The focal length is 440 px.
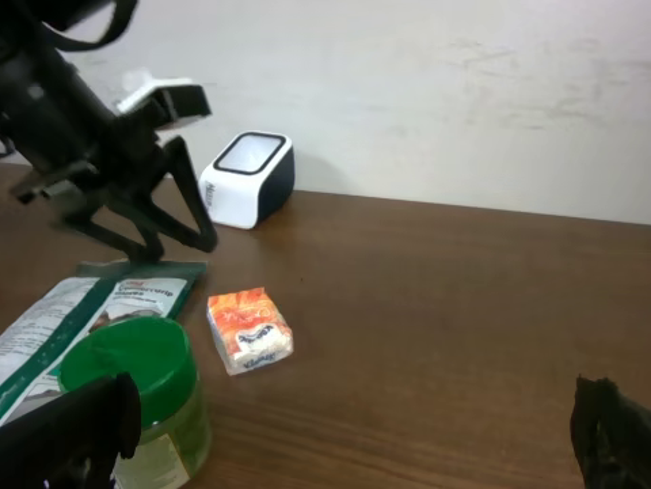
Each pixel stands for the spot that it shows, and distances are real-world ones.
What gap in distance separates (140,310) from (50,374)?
85mm

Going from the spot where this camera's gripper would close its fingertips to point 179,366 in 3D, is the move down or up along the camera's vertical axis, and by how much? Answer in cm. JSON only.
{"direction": "down", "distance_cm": 2.9}

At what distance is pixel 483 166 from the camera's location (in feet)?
1.885

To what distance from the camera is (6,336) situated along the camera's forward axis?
35.4 centimetres

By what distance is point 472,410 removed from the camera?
30.3 cm

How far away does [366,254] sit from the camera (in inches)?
19.45

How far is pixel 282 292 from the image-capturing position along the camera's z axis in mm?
433

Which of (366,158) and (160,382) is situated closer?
(160,382)

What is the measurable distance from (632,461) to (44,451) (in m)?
0.098

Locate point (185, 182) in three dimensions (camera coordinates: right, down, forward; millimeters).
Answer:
(-93, -41, 296)

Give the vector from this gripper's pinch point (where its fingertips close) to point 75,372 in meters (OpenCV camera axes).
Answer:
(-0.130, 0.030, 0.132)

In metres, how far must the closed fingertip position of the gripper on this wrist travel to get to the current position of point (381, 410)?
0.228

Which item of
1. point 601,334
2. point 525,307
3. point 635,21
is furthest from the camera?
point 635,21

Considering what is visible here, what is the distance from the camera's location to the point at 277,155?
560mm

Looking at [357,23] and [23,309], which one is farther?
[357,23]

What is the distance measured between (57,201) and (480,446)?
1.014ft

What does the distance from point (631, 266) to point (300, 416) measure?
0.396 metres

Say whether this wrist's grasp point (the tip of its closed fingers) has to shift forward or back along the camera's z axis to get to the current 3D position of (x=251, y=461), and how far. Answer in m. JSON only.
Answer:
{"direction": "forward", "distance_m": 0.179}

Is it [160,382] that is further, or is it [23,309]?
[23,309]

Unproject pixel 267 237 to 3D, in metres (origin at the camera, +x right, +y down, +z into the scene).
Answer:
(-0.068, -0.009, 0.534)

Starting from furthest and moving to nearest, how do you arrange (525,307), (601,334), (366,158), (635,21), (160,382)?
(366,158), (635,21), (525,307), (601,334), (160,382)

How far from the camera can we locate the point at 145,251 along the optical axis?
35.1 cm

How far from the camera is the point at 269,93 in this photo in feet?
1.999

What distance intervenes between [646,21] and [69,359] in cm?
60.8

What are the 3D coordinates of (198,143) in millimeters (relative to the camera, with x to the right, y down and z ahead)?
(-191, -153, 674)

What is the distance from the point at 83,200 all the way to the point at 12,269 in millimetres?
281

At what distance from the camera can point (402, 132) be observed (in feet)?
1.914
